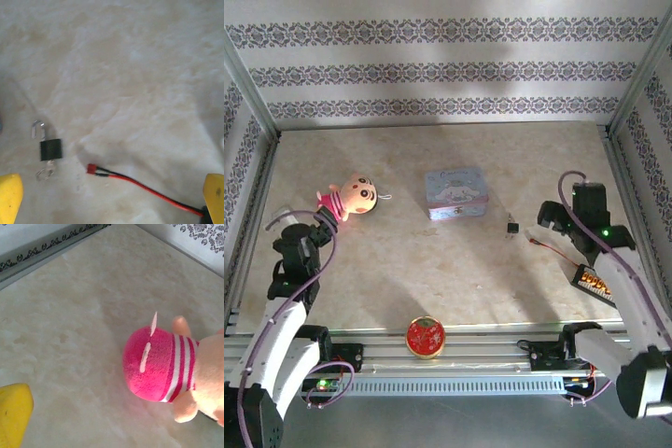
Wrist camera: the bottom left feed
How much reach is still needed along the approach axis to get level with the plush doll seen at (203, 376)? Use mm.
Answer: about 111 mm
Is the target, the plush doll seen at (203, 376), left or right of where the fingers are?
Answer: right
